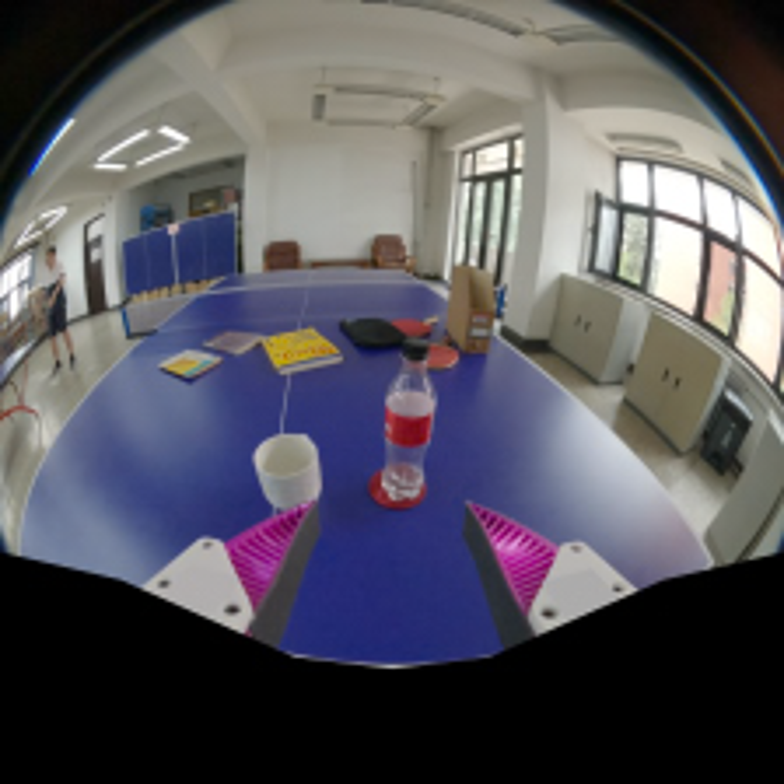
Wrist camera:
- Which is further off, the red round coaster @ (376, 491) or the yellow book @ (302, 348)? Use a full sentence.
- Of the red round coaster @ (376, 491) and the yellow book @ (302, 348), the one sitting further away is the yellow book.
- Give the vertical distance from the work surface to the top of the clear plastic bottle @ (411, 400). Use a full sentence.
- Measured up from the work surface, the highest point of the clear plastic bottle @ (411, 400) is at 23.8 cm.
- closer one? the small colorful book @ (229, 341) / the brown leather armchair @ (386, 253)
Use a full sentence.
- Of the small colorful book @ (229, 341) and the brown leather armchair @ (386, 253), the lower depth value goes to the small colorful book.
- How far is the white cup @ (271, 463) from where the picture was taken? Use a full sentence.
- In this image, the depth of the white cup @ (271, 463) is roughly 42.7 cm.
